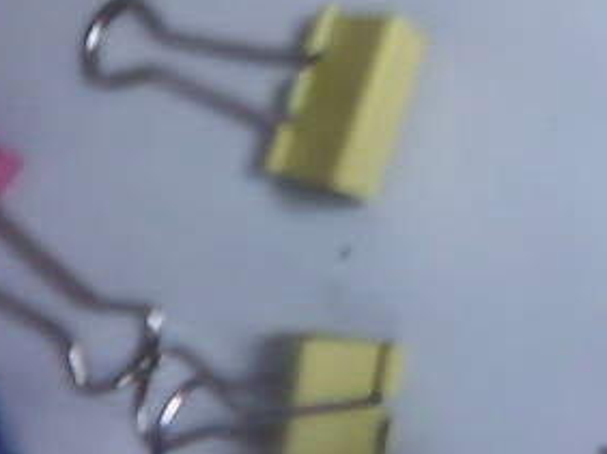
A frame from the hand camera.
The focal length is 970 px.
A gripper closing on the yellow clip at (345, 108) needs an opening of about 0.016 m.
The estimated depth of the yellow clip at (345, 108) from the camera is 0.136 m.
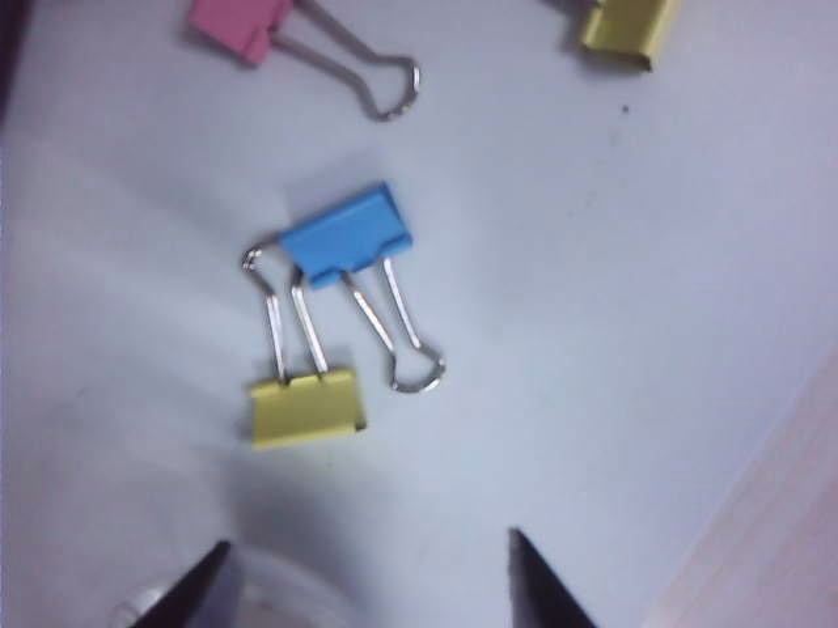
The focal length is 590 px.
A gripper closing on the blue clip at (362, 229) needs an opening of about 0.015 m.
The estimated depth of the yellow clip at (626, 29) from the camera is 0.117 m.
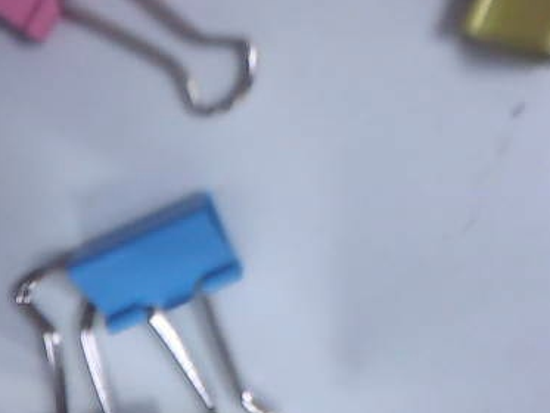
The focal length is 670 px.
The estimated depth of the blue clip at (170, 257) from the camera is 0.111 m.
